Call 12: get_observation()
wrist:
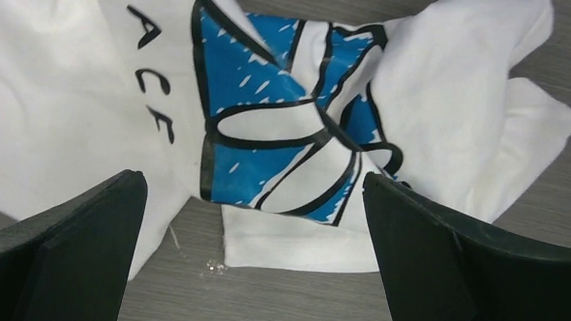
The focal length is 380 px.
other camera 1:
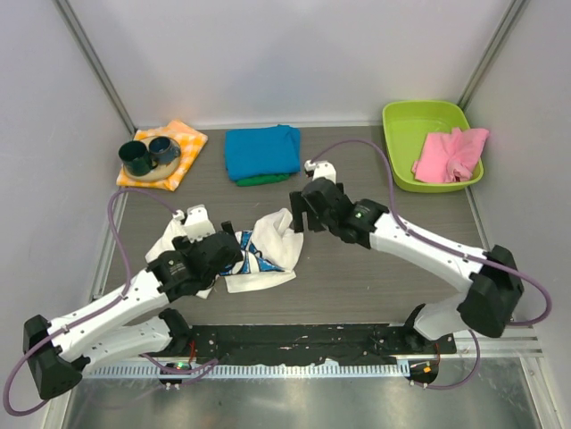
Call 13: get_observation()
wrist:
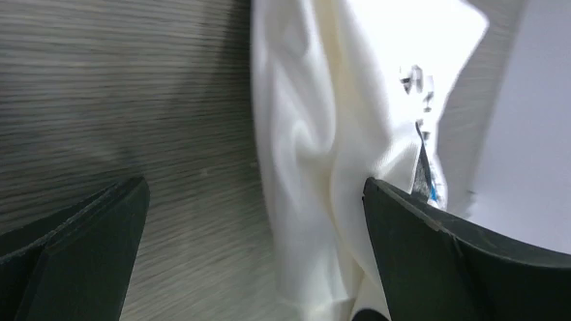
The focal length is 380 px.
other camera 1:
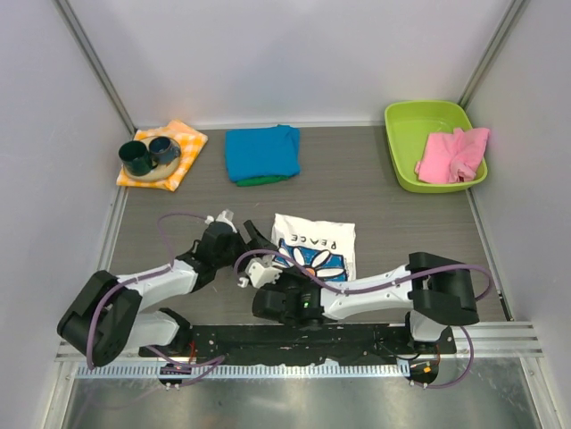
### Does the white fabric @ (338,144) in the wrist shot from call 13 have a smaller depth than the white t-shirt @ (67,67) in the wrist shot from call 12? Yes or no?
yes

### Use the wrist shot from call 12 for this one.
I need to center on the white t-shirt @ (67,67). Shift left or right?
left

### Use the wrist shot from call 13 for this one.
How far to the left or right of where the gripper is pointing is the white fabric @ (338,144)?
0.034 m right

